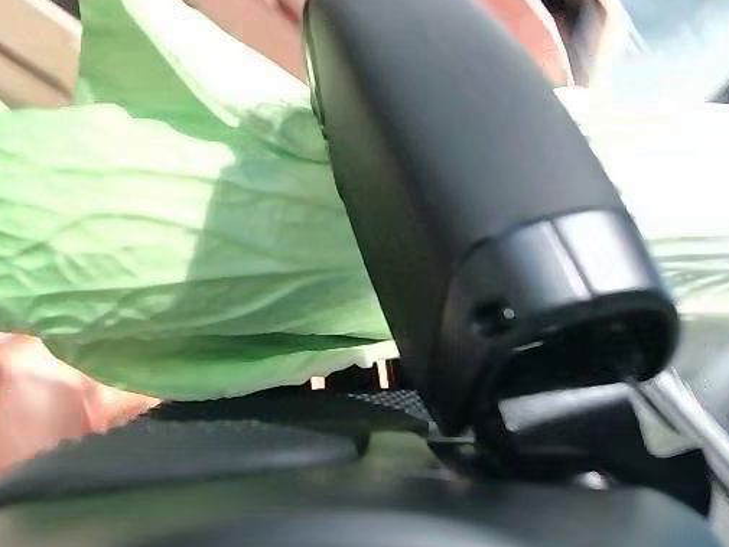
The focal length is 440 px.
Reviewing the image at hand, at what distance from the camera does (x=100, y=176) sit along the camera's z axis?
90mm

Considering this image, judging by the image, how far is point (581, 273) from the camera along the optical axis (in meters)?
0.05

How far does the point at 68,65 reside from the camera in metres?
0.33

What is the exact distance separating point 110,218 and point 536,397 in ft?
0.28

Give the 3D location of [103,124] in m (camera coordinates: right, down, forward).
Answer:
(-0.058, -0.033, 0.094)

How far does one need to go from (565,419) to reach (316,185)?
0.06m

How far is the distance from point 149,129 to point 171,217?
0.02m

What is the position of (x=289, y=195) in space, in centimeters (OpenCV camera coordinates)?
(-1.6, -1.7, 9.3)

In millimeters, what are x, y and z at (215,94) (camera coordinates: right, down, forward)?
(-33, -40, 95)

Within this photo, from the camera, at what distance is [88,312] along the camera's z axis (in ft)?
0.30

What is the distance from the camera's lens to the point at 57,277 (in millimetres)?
89

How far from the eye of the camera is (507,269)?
2.00 inches

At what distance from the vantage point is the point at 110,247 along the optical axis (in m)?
0.09

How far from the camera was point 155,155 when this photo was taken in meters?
0.09

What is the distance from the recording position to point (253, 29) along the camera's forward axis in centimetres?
32.6
